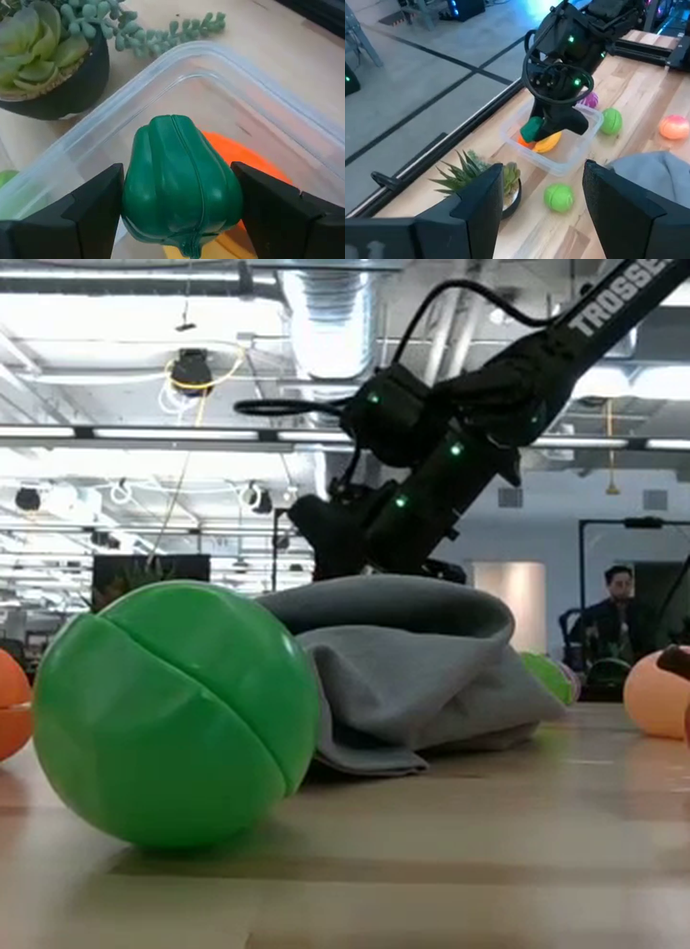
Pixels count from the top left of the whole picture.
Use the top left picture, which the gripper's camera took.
**Estimate the distance between the camera and the dark green toy pepper at column 179, row 181.**
7.9 cm or so.

**does pixel column 68, row 190 sit further than 8 cm away from the lens
Return a boolean.**
true

**distance from camera to pixel column 258, row 196?**
Roughly 8.5 cm.

**Give the depth of pixel column 66, row 203 relative to the camera.**
The camera is 6.5 cm from pixel column 66, row 203.

**Pixel column 180, row 175 vs pixel column 341, row 187, which is nearer the lens?**
That would be pixel column 180, row 175.

**how far apart the dark green toy pepper at column 179, row 181 and pixel column 341, row 187**
approx 13.0 cm

**What distance separates pixel column 330, row 22 from the camera?**
Close to 19.3 cm.

**For this image, determine the depth of pixel column 249, row 114.**
Around 18.0 cm.

